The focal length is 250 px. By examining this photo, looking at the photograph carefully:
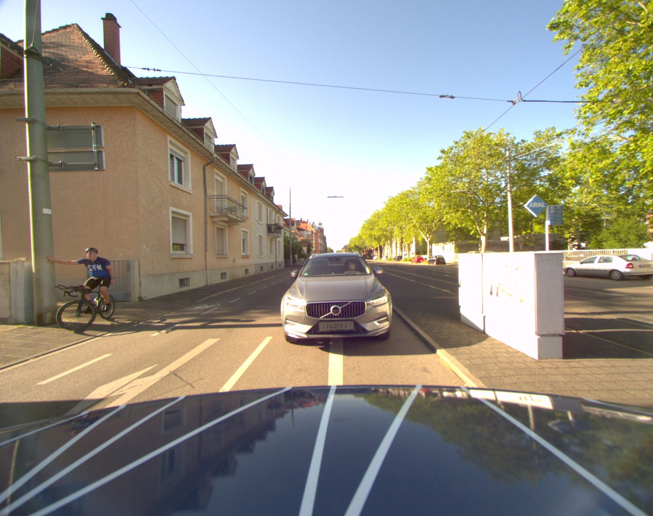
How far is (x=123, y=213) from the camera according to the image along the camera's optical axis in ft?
30.9

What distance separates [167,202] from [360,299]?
1074 cm

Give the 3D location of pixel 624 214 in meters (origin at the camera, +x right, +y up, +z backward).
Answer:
(45.35, 6.62, -37.04)

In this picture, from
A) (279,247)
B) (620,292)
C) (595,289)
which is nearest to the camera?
(620,292)

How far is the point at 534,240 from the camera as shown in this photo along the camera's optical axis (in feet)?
139

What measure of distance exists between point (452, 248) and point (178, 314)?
1765 inches

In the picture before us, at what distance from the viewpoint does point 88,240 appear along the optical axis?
9.49 metres

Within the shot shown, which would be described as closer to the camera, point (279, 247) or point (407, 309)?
point (407, 309)

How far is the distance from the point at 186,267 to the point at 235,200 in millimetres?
7799

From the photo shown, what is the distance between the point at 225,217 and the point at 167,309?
7254mm

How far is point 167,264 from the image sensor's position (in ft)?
36.2

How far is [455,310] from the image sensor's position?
688cm

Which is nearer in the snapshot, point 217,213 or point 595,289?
point 595,289

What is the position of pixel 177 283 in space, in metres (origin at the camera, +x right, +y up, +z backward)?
(-6.78, -1.19, -11.72)

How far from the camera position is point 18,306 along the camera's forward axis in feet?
19.7

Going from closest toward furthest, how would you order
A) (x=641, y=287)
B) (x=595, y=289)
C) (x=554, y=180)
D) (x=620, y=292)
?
(x=620, y=292), (x=595, y=289), (x=641, y=287), (x=554, y=180)

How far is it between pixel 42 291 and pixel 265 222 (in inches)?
804

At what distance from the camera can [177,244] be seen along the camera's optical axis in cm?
1206

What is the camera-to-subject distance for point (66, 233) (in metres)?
9.44

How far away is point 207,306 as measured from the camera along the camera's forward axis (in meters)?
9.59

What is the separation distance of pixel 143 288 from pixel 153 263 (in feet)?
3.58

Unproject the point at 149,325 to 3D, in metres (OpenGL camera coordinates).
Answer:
(-4.83, -1.85, -7.02)

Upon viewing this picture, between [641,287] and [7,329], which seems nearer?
[7,329]
